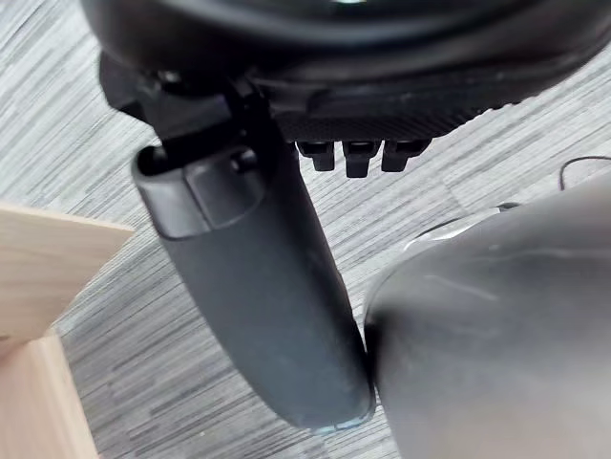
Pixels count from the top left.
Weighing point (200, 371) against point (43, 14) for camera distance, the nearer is point (200, 371).
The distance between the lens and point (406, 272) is 10.4cm.
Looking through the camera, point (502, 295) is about 6.7cm away.
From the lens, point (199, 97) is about 4.5cm away.
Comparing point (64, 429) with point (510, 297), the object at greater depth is point (64, 429).
